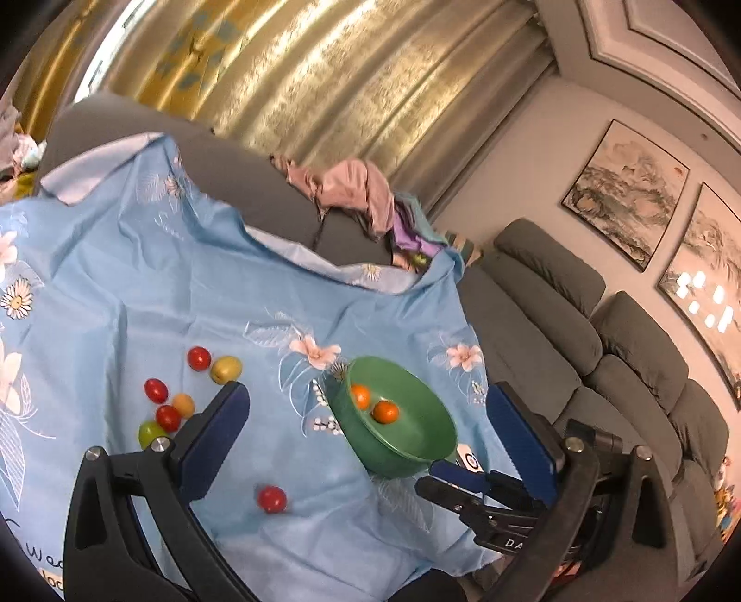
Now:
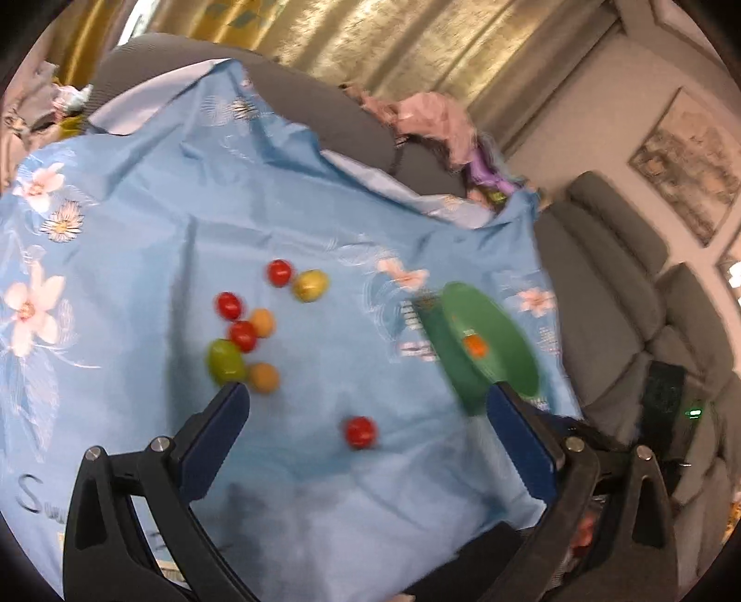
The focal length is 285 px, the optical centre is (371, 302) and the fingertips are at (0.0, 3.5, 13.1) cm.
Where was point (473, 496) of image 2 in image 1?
[392, 552]
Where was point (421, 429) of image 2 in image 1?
[331, 496]
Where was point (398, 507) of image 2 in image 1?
[314, 563]
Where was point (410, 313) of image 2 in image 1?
[319, 391]
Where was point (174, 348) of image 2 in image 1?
[112, 427]
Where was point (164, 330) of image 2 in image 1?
[103, 410]
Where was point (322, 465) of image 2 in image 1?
[236, 527]
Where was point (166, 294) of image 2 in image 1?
[104, 377]
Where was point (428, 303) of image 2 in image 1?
[339, 379]
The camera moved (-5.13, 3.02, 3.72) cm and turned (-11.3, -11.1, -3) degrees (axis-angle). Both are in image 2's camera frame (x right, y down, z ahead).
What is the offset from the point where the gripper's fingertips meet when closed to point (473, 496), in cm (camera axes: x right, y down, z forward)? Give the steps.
Same point in image 1: (392, 552)
Lens distortion: too large to triangulate
Depth ≈ 24.8 cm
Right of the camera ≈ 11.4 cm
Down from the camera ≈ 21.7 cm
From the fingertips = (right, down, depth) − fingertips = (11.4, 21.7, 24.8) − (0.0, 3.5, 13.1) = (11.4, 18.2, 11.7) cm
Would closing now pinch that exact spot? no
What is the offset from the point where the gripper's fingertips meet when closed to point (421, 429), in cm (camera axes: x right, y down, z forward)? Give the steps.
Same point in image 1: (331, 496)
Lens distortion: too large to triangulate
Depth ≈ 26.0 cm
Right of the camera ≈ 5.0 cm
Down from the camera ≈ 12.7 cm
From the fingertips = (right, down, depth) − fingertips = (5.0, 12.7, 26.0) − (0.0, 3.5, 13.1) = (5.0, 9.2, 12.9) cm
Would closing now pinch that exact spot? no
